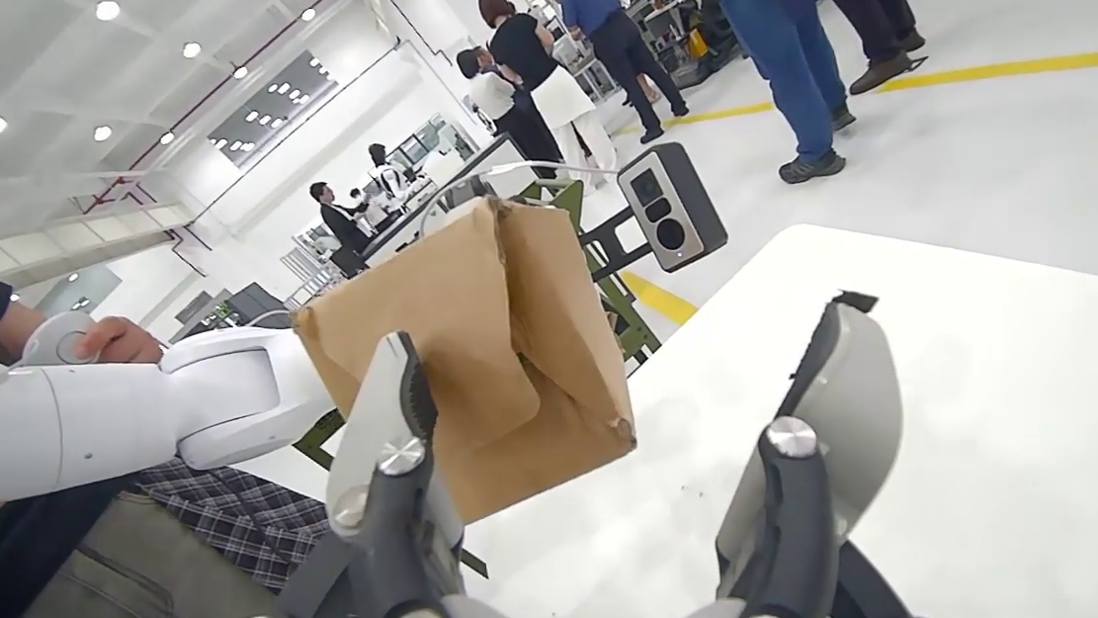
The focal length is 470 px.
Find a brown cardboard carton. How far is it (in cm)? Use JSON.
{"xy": [498, 305], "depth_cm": 12.8}
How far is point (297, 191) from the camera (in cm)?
511.3
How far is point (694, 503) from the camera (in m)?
0.43
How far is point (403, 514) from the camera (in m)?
0.07
